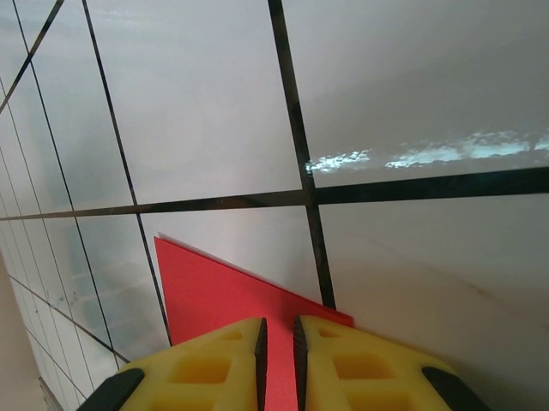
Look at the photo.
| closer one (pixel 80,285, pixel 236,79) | Pixel 236,79. |
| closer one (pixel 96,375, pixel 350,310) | Pixel 350,310. |
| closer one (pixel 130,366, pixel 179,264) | Pixel 130,366. |
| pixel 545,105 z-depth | 5 cm. |
